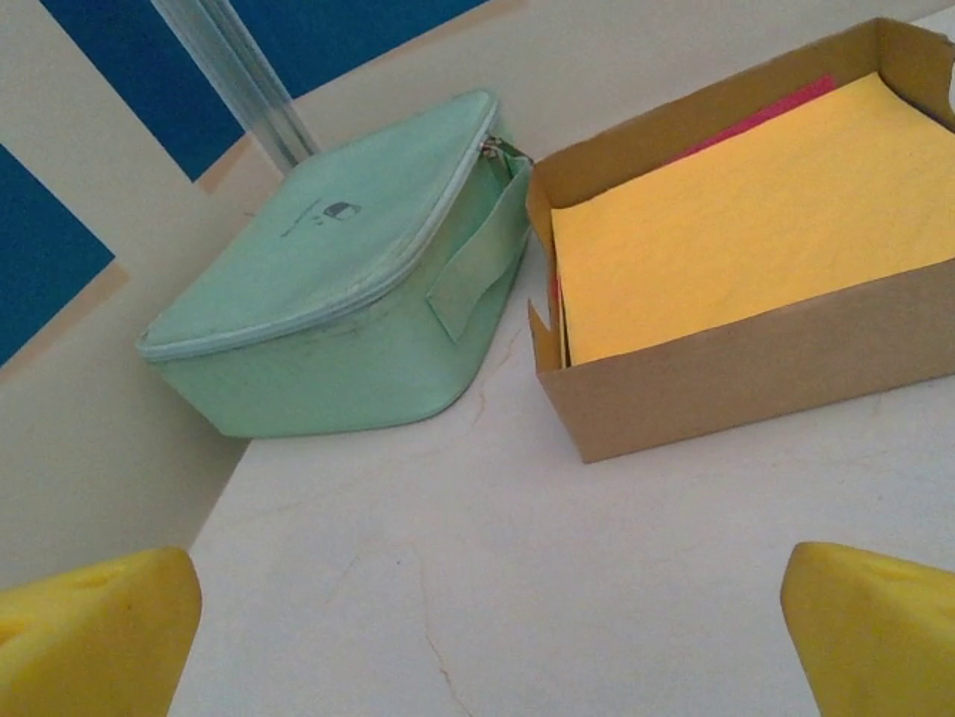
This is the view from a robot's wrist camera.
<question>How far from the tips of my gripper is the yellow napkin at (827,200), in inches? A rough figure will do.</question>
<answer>Approximately 11 inches</answer>
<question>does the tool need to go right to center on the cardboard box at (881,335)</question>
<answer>Yes</answer>
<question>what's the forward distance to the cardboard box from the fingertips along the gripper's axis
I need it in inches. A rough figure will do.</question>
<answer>Approximately 5 inches</answer>
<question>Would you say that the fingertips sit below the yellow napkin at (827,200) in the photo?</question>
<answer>Yes</answer>
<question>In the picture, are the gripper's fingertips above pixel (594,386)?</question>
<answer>No</answer>
